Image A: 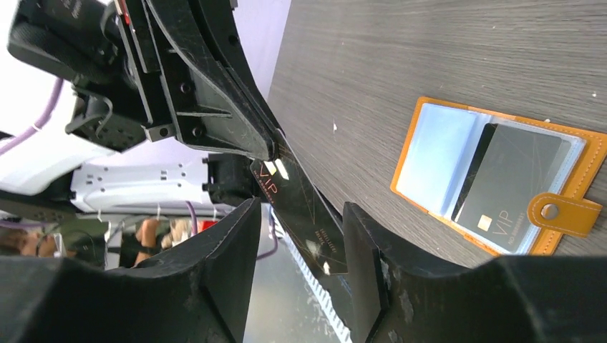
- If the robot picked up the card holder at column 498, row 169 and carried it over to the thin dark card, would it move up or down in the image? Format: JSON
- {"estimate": "down"}
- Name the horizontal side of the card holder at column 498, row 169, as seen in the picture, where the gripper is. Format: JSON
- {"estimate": "left"}
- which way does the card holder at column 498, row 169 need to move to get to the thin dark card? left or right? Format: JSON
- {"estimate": "left"}
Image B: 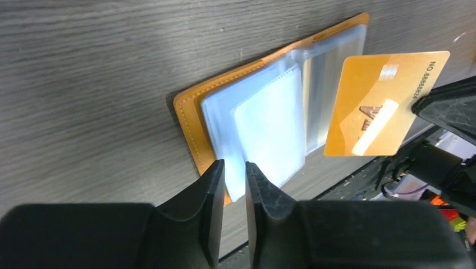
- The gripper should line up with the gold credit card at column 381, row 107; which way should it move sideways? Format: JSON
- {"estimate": "right"}
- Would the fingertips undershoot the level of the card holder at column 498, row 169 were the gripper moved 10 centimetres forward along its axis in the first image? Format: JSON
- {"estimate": false}
